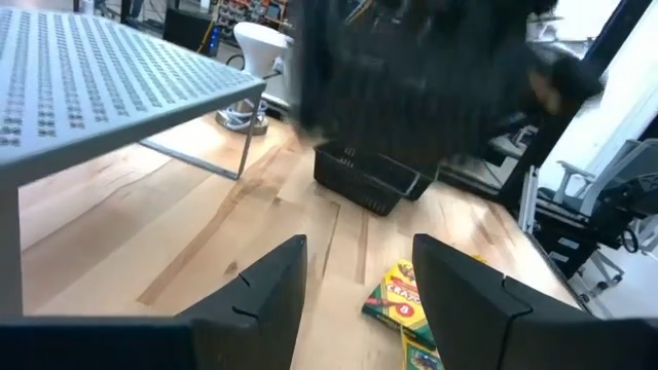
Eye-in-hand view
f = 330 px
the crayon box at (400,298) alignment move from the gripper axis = 5.6 centimeters right / 15.6 centimeters down
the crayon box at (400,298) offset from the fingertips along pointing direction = 17.3 centimeters
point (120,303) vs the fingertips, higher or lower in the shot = lower
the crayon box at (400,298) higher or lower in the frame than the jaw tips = lower
